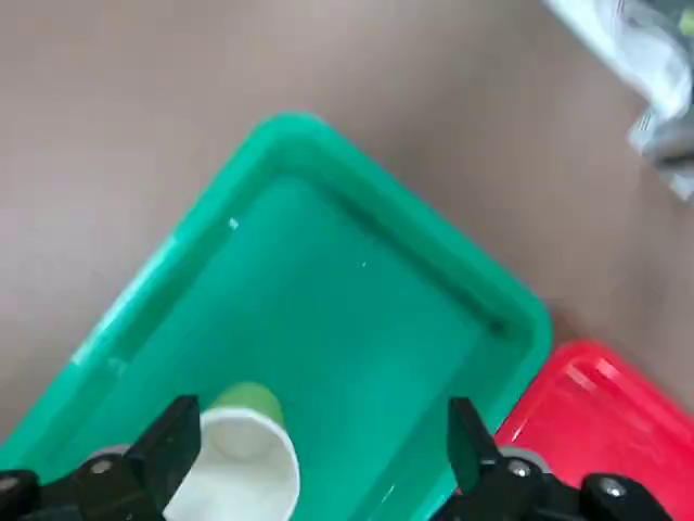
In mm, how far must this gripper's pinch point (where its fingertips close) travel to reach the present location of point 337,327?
161

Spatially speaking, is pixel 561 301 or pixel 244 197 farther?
pixel 561 301

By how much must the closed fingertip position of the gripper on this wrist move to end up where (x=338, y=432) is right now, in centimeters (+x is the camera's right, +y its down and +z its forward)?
(0.1, 7.5, 16.2)

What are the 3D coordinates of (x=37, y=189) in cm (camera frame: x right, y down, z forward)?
(-21.3, -5.3, 28.5)

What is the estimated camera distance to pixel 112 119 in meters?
0.291

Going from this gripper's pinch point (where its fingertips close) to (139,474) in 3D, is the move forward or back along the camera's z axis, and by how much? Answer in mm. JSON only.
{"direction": "back", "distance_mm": 53}

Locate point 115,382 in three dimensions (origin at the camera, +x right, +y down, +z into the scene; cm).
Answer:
(-16.4, 8.2, 29.4)

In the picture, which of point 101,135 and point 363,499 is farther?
point 363,499

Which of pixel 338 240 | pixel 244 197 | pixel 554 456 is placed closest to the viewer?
pixel 244 197

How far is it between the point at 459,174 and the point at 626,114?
0.155m

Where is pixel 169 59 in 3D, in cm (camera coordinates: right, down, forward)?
(-12.7, -14.7, 29.6)

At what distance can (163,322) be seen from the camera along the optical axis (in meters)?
0.299

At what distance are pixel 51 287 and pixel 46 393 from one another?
7.3cm

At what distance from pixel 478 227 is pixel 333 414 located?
0.183 meters

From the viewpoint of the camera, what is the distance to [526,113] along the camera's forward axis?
334mm

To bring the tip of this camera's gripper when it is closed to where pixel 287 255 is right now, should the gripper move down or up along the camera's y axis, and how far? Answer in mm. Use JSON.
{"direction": "up", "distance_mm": 59}

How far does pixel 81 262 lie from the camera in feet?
0.953

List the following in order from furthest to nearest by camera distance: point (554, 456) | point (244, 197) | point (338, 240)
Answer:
point (554, 456) → point (338, 240) → point (244, 197)

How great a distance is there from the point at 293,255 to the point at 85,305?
149 mm

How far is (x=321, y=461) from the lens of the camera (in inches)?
12.49

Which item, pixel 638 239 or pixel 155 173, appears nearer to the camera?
pixel 155 173

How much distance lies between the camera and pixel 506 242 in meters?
0.334

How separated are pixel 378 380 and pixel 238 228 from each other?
15.5cm

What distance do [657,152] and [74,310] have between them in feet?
1.527

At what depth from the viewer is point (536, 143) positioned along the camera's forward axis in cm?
33.6

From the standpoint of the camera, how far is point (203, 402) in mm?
304

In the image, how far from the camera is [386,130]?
31.9 centimetres
